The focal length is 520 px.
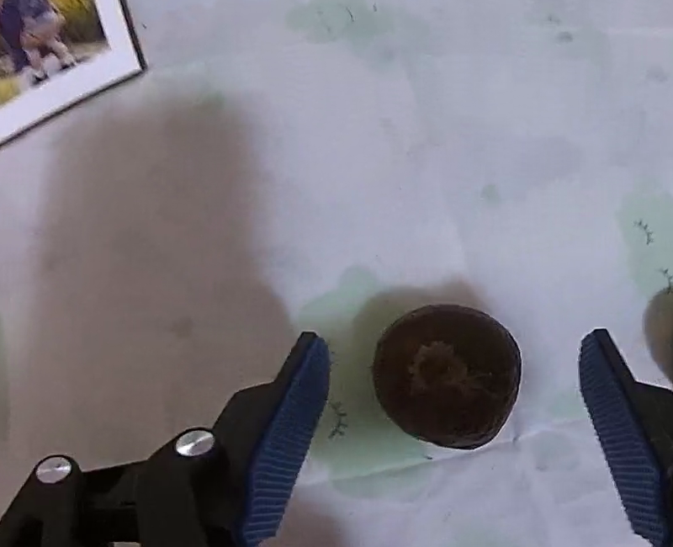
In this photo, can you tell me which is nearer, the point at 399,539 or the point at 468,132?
the point at 399,539

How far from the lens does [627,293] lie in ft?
0.521

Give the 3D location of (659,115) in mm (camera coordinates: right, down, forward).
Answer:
(147, -71, 197)

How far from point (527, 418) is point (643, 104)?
0.160 meters

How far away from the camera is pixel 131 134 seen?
0.699ft

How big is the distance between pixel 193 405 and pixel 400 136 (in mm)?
127

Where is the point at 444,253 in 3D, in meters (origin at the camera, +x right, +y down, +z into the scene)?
(0.036, -0.007, 0.173)

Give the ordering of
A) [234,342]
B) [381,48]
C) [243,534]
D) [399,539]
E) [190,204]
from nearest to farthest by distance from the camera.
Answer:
[243,534]
[399,539]
[234,342]
[190,204]
[381,48]

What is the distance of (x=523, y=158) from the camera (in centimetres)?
19.0

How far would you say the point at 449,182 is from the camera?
187 millimetres

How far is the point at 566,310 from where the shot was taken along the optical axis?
0.158 m

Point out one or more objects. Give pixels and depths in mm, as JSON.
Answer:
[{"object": "dark brown fruit", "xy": [447, 374], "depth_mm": 131}, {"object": "table", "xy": [502, 122], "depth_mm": 199}]

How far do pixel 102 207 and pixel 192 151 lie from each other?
0.045 metres

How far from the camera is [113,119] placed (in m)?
0.219

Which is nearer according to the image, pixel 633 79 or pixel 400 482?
pixel 400 482

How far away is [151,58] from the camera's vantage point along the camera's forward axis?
9.38 inches

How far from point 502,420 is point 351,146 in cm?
11.9

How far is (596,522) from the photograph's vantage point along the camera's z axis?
0.125 metres
